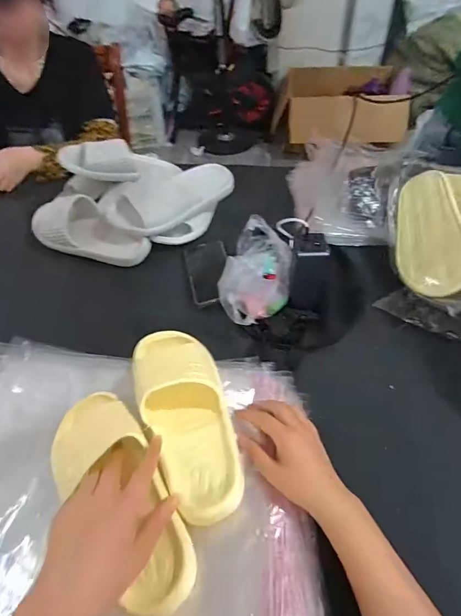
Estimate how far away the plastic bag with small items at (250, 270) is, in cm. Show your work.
Edge pixels: (252, 215), (251, 325)
Actual size across the view ≈ 18.2 cm
Apparent size = √((252 - 251)² + (325 - 215)²) = 110 px
Focal length ≈ 370 px
Distance = focal length · actual size / apparent size = 370 · 18.2 / 110 = 61.2 cm
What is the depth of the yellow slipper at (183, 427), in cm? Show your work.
Edge pixels: (159, 331), (215, 523)
Actual size across the view ≈ 24.0 cm
Apparent size = √((215 - 159)² + (523 - 331)²) = 200 px
Distance = focal length · actual size / apparent size = 370 · 24.0 / 200 = 44.4 cm
